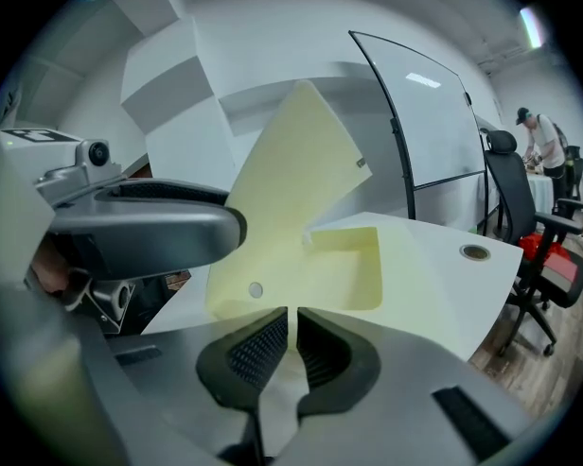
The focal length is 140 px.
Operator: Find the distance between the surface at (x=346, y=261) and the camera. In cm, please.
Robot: 29.1
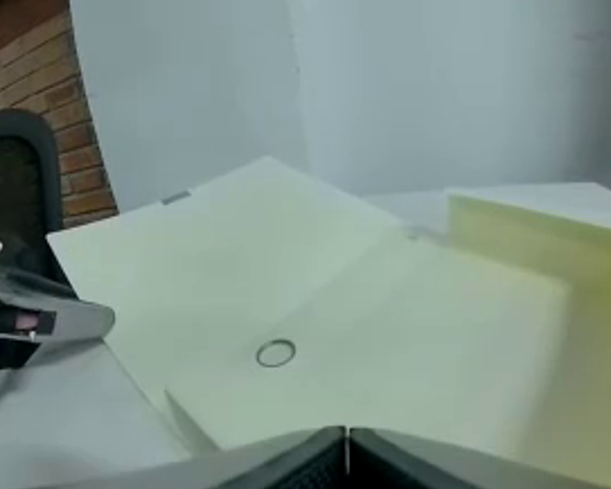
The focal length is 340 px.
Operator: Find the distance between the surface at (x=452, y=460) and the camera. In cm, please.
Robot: 7.3
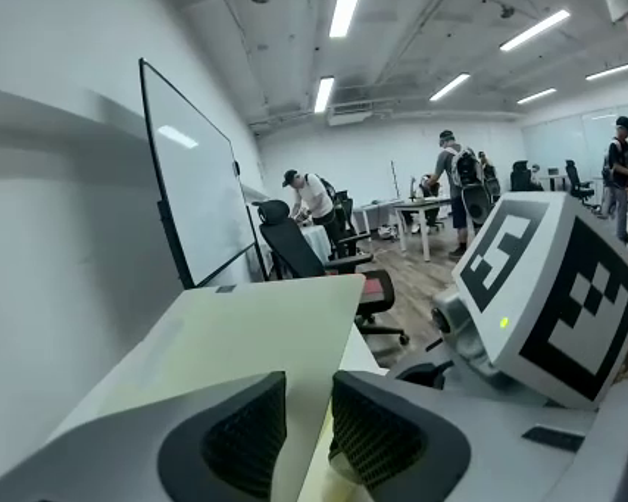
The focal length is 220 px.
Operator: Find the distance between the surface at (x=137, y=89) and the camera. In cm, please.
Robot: 71.2
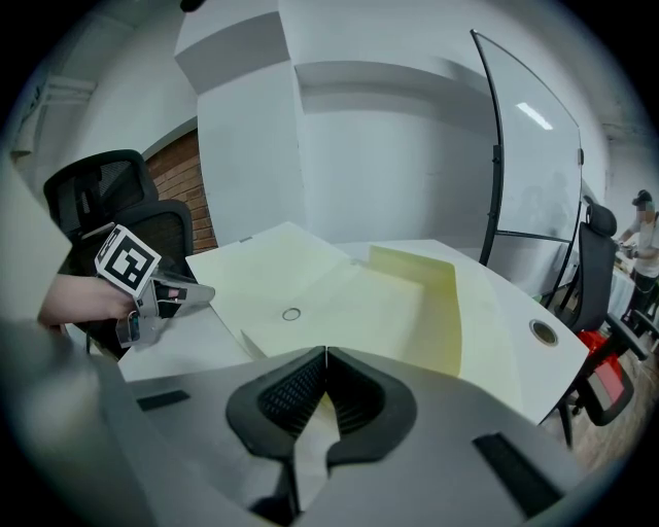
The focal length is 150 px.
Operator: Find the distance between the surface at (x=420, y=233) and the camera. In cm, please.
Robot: 71.8
